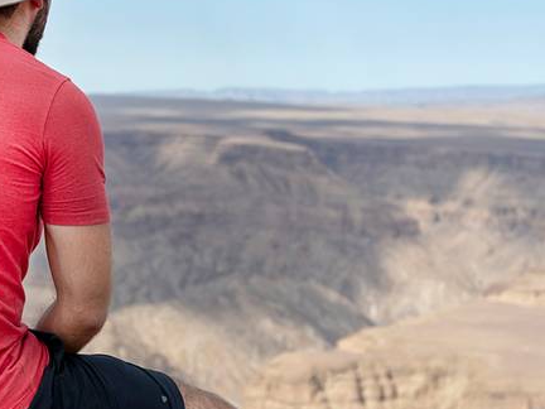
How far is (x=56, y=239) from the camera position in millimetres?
4675

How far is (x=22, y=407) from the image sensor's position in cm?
477

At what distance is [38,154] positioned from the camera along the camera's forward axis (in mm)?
4498

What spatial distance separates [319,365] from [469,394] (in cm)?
628

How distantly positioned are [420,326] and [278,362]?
9.27 m

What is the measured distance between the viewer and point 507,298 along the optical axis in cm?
7551

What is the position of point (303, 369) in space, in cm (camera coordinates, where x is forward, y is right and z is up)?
(5879, 127, -681)

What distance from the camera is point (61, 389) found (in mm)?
4873

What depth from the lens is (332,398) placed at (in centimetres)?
5860

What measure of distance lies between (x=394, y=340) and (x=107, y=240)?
5962 centimetres

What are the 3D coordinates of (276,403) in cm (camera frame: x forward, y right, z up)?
(5868, 17, -820)

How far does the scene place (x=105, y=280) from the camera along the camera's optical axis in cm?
478

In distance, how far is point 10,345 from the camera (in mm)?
4639

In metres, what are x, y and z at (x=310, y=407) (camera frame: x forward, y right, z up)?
(58.05, 1.56, -8.26)

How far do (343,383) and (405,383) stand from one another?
2719 millimetres

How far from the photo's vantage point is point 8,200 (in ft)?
14.7
